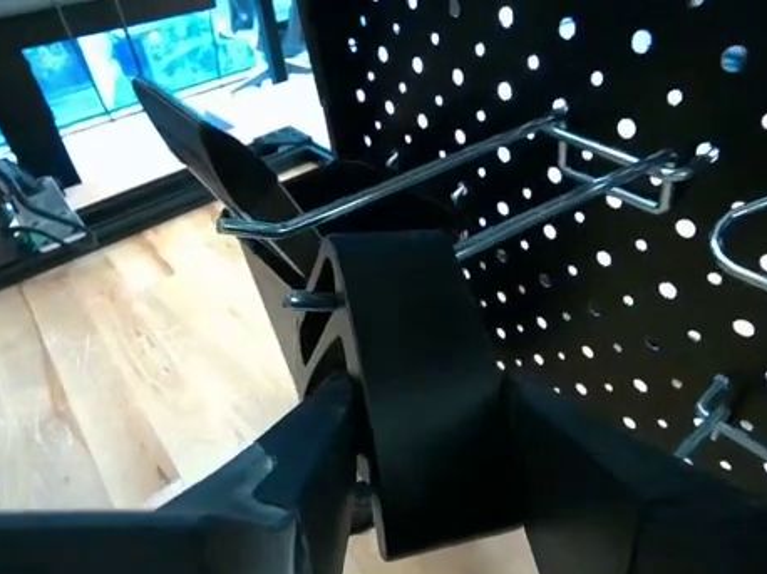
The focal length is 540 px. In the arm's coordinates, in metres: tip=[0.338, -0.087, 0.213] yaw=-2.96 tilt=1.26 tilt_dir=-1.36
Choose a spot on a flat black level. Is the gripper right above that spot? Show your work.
Flat black level: at (406, 385)
Going straight down, the gripper lands at: (435, 395)
Offset right in the picture: about -0.005 m
Offset up in the picture: about -0.007 m
Picture right, in the arm's axes = (cos(yaw), sin(yaw)) = (cos(-2.96), sin(-2.96)) = (-0.984, -0.181)
Picture up, in the arm's axes = (-sin(yaw), cos(yaw)) = (0.181, -0.984)
Move = offset right * picture right + offset up * picture up = -0.005 * (-0.984, -0.181) + (-0.007) * (0.181, -0.984) = (0.004, 0.008) m
Target = tip + move = (0.338, -0.087) + (0.004, 0.008) = (0.342, -0.079) m
Distance to move = sqrt(0.004^2 + 0.008^2) = 0.009 m
Lined up (within 0.02 m)? 0.009 < 0.02, so yes
